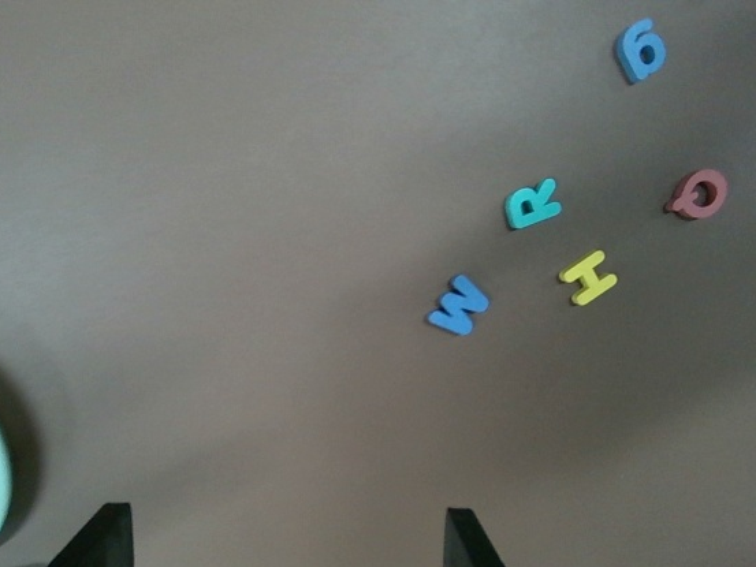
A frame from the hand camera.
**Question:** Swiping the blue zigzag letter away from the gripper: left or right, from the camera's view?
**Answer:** Right.

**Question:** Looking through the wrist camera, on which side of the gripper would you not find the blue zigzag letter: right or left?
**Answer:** Left.

